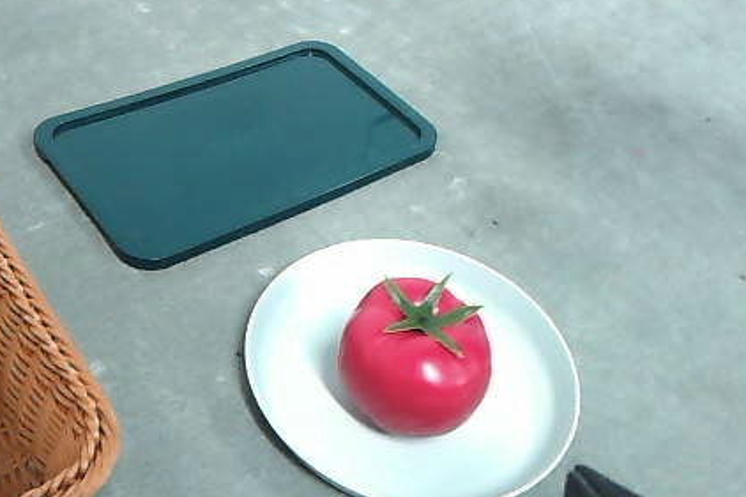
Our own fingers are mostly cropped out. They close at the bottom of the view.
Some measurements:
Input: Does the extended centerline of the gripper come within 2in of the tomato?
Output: no
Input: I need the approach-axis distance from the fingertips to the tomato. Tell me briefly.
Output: 10.6in or so.
